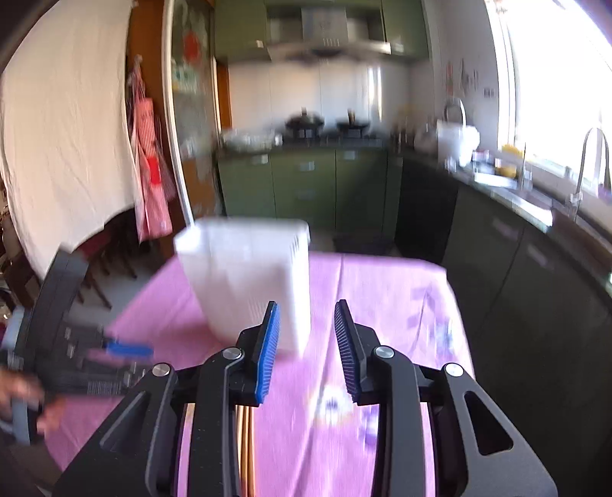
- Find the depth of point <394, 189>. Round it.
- approximately 1.5 meters
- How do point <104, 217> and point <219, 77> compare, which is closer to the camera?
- point <104, 217>
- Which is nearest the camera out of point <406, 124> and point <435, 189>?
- point <435, 189>
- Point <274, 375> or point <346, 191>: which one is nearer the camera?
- point <274, 375>
